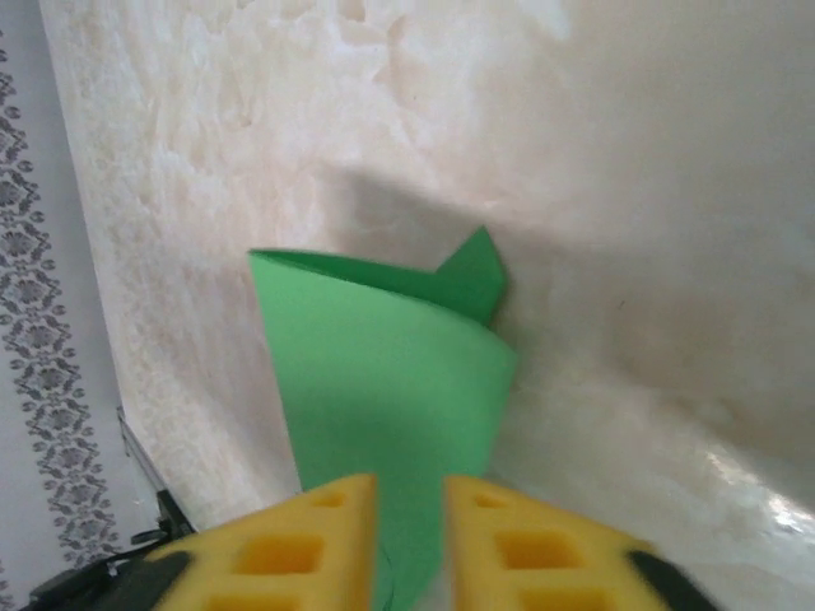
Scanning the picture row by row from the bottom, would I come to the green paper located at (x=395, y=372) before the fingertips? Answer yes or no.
No.
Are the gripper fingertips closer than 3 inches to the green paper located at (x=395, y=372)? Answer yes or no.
Yes.
